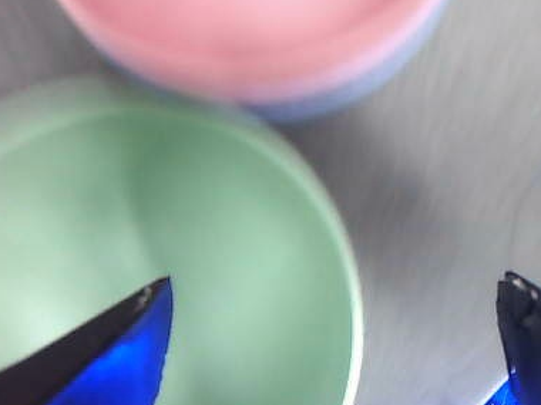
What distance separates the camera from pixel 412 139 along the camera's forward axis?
0.920 ft

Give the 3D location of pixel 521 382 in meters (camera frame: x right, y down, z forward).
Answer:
(0.034, 0.024, 0.086)

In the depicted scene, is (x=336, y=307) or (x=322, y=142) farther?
(x=322, y=142)

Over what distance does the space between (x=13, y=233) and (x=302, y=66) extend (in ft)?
0.403

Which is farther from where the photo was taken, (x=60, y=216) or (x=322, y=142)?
(x=322, y=142)

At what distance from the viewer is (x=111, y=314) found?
0.315 ft

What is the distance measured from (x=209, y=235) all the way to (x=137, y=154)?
43 mm

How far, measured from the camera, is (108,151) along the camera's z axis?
0.233 meters

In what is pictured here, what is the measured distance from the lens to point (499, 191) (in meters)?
0.275

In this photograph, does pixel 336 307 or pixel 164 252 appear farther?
pixel 164 252

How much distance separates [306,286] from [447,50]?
13.4cm

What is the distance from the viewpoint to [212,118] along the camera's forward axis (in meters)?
0.210

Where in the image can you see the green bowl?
(336, 284)

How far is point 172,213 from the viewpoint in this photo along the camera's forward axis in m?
0.256

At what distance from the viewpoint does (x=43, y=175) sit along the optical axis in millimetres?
236

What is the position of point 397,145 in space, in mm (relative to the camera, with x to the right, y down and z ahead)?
(56, -25, 281)

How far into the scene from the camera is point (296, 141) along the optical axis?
0.282m

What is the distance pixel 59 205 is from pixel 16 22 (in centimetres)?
10.7
